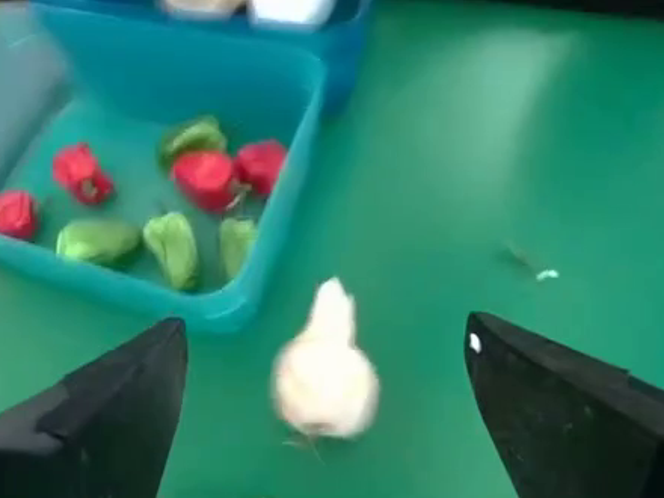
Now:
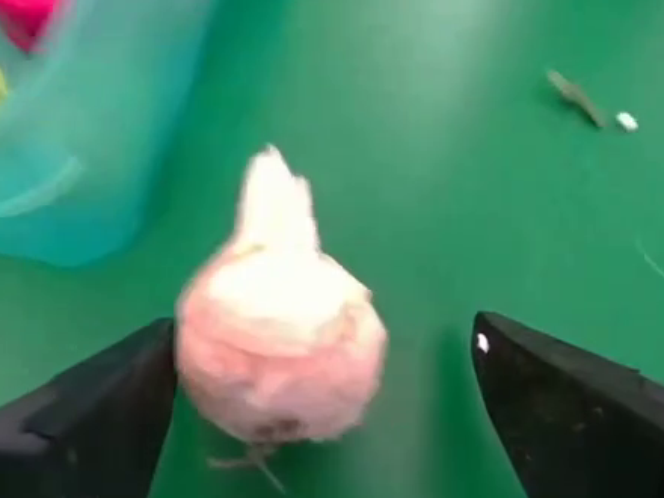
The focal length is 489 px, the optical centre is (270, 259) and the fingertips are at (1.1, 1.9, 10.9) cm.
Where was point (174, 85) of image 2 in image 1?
[274, 242]
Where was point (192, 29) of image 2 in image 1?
[290, 208]
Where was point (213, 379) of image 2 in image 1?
[290, 400]
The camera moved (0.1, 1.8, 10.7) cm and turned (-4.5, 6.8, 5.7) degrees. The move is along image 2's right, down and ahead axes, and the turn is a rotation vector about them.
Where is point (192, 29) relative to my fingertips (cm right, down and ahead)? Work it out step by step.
In image 1: (290, 208)
Lens distortion: small
Corrected for the turn = (290, 208) rotated by (4.5, -6.8, -5.7) degrees = (225, 170)
Disparity in y = 170 - 29 = 141 px
Pixels from centre = 170 - 259 = -89 px
Depth = (focal length × move down - pixels from centre × move ahead) / disparity = (489 × 1.8 - (-89) × 10.7) / 141 = (880.2 - (-952.3)) / 141 = 1832.5 / 141 = 13.0 cm
Right of the camera = (x - centre x) × depth / focal length = (192 - 270) × 13.0 / 489 = -2.1 cm
Down from the camera = (y - centre y) × depth / focal length = (29 - 259) × 13.0 / 489 = -6.1 cm
Offset = (right, down, depth) - fingertips = (-2.1, -6.1, 13.0) - (1.1, 1.9, 10.9) = (-3.2, -8.0, 2.1) cm
Between the fingers? no
